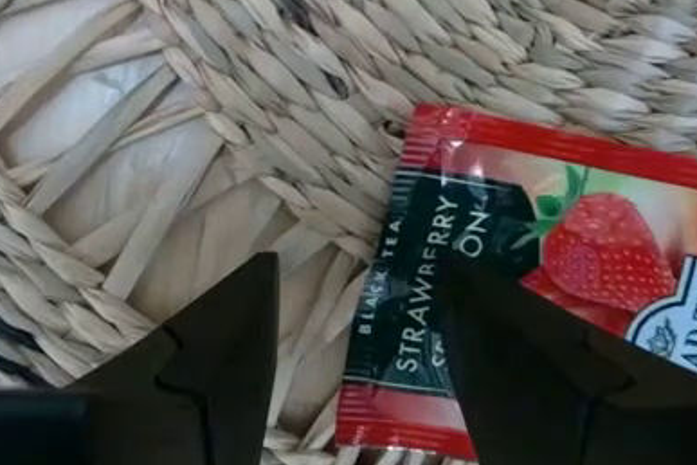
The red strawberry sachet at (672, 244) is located 2 inches from the end effector's fingertips.
